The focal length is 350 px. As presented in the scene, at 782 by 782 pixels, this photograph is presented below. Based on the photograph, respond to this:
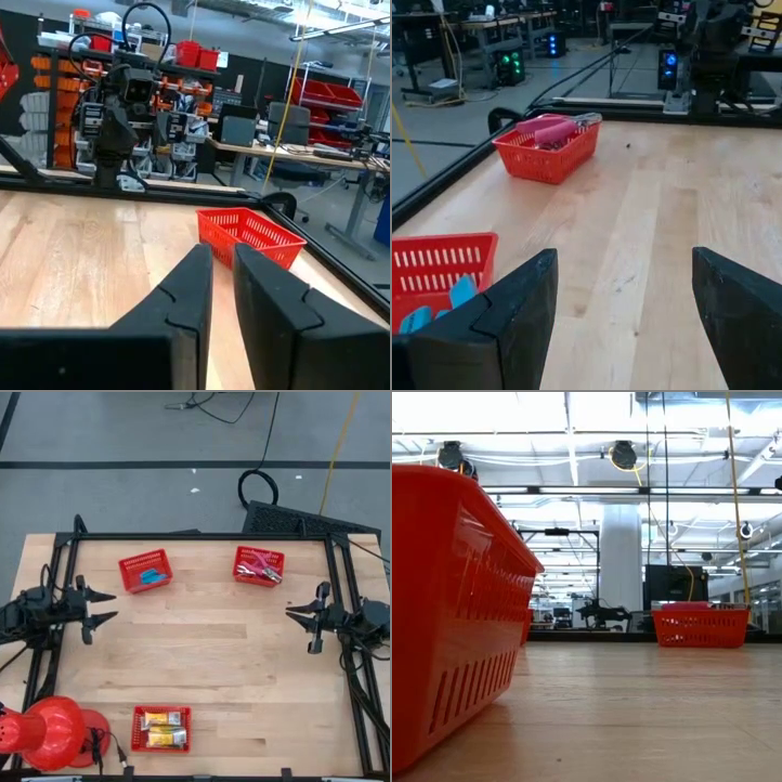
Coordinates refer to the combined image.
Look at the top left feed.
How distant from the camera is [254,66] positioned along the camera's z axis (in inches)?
182.41

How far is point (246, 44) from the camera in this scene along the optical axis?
15.433 ft

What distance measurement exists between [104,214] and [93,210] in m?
0.03

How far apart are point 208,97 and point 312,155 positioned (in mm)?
881

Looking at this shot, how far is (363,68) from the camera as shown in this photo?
5.07 meters

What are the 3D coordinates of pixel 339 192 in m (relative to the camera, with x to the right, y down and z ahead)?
(1.859, -0.034, 4.549)

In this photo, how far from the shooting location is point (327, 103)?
15.358 ft

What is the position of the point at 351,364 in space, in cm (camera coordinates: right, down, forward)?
(2.0, 2.2, 4.5)

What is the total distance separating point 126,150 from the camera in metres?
0.72

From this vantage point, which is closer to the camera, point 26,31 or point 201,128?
point 201,128

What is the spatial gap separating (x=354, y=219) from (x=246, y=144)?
144.2cm

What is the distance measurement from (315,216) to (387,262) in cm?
83.5

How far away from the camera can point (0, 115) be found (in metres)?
3.75

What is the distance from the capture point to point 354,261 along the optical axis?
277.3cm

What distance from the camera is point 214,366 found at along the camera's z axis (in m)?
0.33

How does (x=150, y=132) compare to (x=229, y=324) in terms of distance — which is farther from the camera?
(x=150, y=132)

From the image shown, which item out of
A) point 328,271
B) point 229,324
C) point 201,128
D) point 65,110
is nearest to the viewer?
point 229,324
